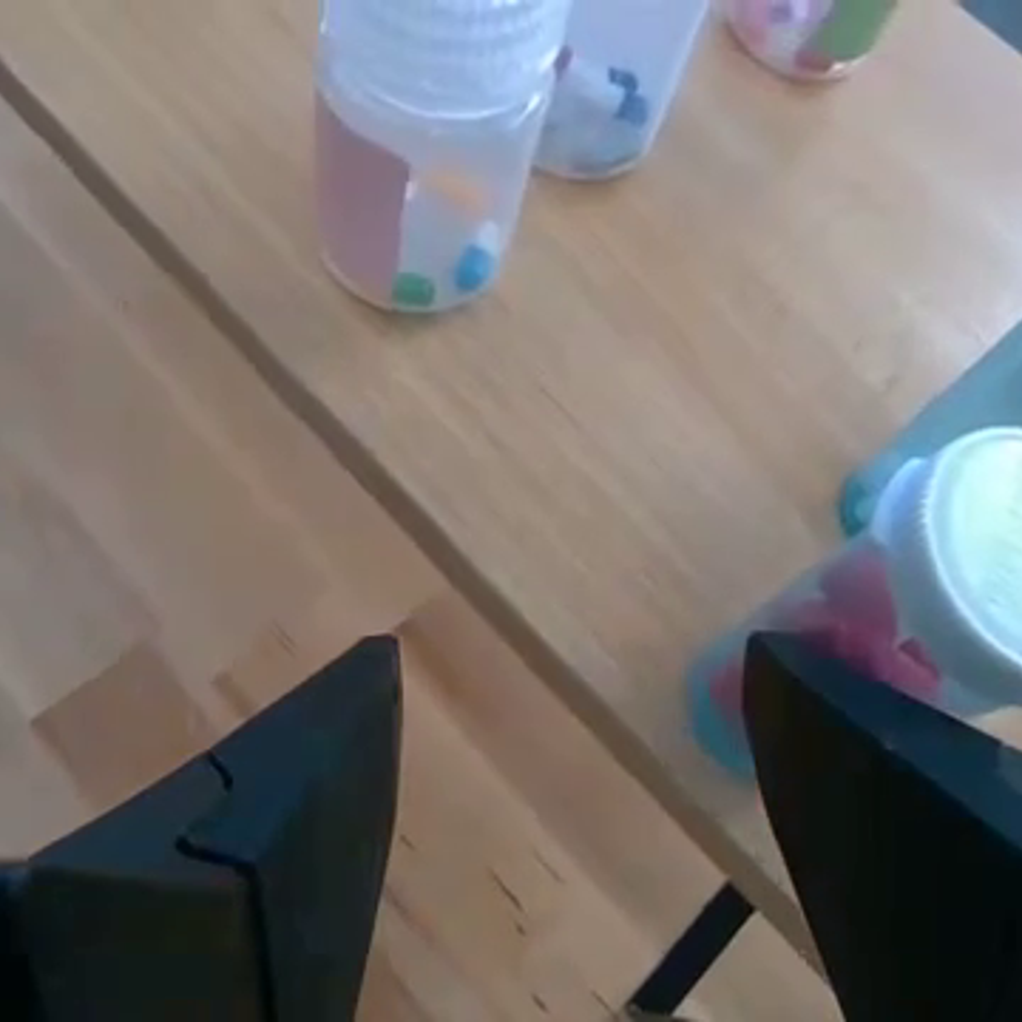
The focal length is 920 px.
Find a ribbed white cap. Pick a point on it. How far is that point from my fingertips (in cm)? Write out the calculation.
Where the fingertips would meet: pixel (590, 670), depth ≈ 10.9 cm
Ribbed white cap: pixel (455, 55), depth ≈ 11.5 cm
Ahead = object depth − fingertip depth = 11.5 − 10.9 = 0.6 cm
Right of the fingertips ≈ -1.6 cm
Down from the fingertips ≈ -7.6 cm
Total distance = √(ahead² + right² + down²) = √(0.6² + (-1.6)² + (-7.6)²) = 7.8 cm
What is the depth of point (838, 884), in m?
0.083
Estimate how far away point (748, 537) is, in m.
0.150
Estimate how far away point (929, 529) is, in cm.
8.5
